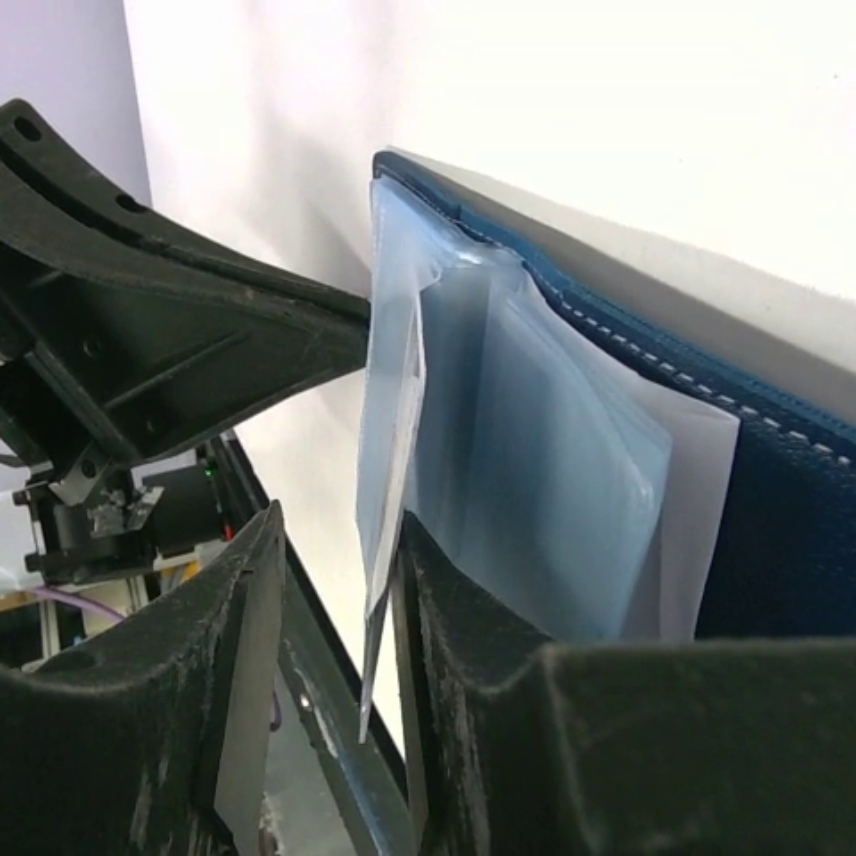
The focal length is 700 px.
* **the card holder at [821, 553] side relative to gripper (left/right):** right
